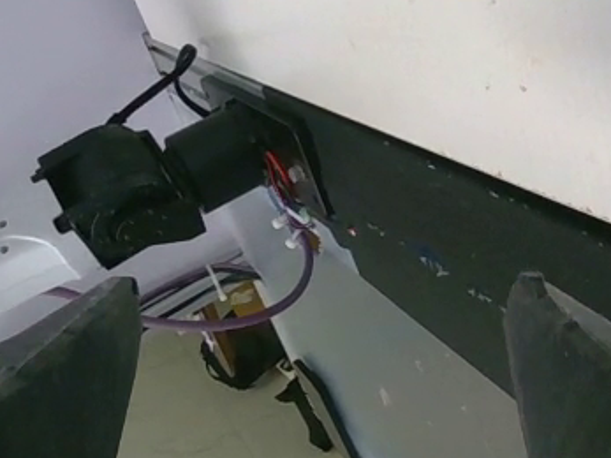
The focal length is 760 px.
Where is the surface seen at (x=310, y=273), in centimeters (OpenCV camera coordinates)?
(0.4, 3.5, 63.1)

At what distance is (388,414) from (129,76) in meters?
0.442

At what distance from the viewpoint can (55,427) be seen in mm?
103

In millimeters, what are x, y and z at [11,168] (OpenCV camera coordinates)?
(-311, -66, 808)

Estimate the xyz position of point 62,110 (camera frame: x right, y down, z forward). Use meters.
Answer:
(-0.257, -0.127, 0.802)

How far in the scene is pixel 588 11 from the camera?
19.3 centimetres

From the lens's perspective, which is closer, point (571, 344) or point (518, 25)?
point (571, 344)

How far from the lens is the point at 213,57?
564mm

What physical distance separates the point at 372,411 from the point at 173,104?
379mm

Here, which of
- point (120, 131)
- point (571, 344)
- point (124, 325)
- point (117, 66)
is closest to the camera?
point (571, 344)

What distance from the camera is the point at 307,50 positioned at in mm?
388

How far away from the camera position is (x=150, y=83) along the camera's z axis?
821 mm

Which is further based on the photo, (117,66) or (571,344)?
(117,66)

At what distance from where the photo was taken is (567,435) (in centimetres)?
11.1

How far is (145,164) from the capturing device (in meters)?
0.495

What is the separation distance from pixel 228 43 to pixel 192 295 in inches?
17.46

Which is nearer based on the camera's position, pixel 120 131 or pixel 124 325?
pixel 124 325

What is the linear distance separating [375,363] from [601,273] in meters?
0.360

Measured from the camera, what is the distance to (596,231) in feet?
0.808

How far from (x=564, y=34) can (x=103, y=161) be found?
13.81 inches

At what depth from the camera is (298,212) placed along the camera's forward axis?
558 mm

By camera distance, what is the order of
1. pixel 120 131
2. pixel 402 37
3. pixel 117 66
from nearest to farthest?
1. pixel 402 37
2. pixel 120 131
3. pixel 117 66

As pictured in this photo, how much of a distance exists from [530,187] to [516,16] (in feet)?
0.215
